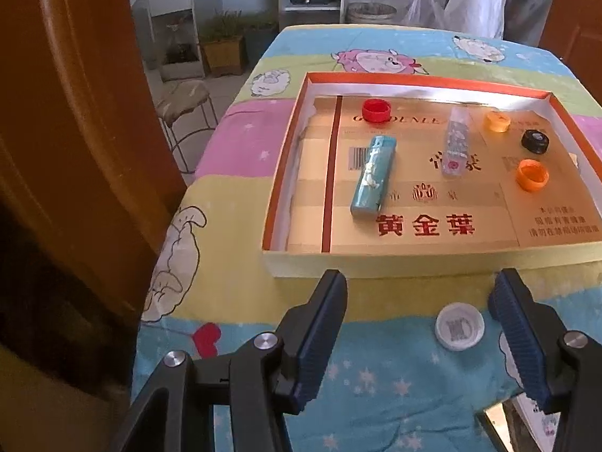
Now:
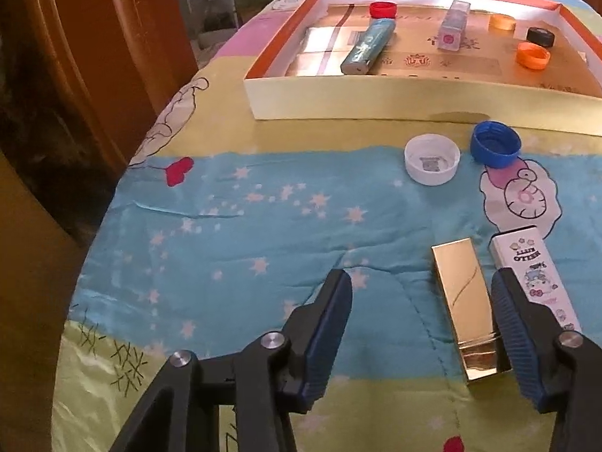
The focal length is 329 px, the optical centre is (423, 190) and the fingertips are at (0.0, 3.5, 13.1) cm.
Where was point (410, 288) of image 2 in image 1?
[457, 441]
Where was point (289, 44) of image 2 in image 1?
[287, 172]
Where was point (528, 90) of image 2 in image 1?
[539, 250]
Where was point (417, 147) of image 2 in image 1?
[444, 315]
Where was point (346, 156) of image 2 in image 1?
[380, 327]
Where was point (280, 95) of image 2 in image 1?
[302, 266]
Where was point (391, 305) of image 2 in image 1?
out of view
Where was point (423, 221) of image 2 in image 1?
[462, 390]
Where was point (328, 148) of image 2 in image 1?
[360, 319]
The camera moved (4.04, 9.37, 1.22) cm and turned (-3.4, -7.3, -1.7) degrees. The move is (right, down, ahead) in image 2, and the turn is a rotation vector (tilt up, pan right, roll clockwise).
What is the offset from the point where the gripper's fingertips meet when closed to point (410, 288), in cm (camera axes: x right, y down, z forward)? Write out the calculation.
Match in image 1: (457, 441)
Lens distortion: too large to triangulate
Estimated depth ≈ 14.2 cm
Right of the camera = (x - centre x) · depth / focal length = (410 - 423) · 14.2 / 329 = -0.6 cm
Down from the camera = (y - centre y) · depth / focal length = (288 - 190) · 14.2 / 329 = 4.2 cm
From the fingertips = (right, down, depth) - fingertips = (-0.6, 4.2, 14.2) - (0.0, 3.5, 13.1) = (-0.6, 0.7, 1.1) cm
Between the fingers? maybe
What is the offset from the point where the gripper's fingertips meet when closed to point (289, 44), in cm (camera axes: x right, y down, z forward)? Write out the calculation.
Match in image 1: (287, 172)
Lens distortion: too large to triangulate
Estimated depth ≈ 25.0 cm
Right of the camera ≈ -11.7 cm
Down from the camera ≈ -12.7 cm
From the fingertips = (right, down, depth) - fingertips = (-11.7, -12.7, 25.0) - (0.0, 3.5, 13.1) = (-11.7, -16.2, 11.9) cm
Between the fingers? no
